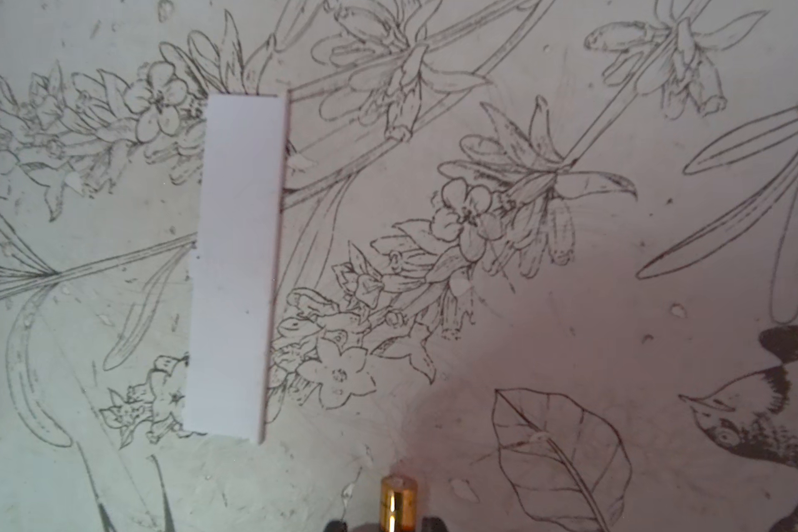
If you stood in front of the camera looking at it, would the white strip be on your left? No
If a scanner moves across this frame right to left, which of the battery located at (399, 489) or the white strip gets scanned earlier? The battery
